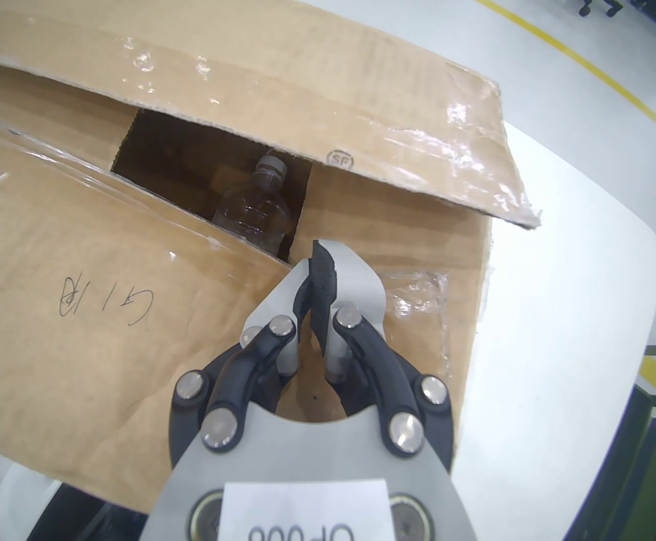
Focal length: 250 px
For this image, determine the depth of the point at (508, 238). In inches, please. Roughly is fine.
~11in
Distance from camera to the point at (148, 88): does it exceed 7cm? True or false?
True
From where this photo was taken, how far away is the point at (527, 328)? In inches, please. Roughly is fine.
~10in
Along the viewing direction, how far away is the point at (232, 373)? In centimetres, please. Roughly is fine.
~7cm
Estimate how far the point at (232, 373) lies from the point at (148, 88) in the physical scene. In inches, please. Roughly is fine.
~5in
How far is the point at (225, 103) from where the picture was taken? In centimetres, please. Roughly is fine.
~10cm
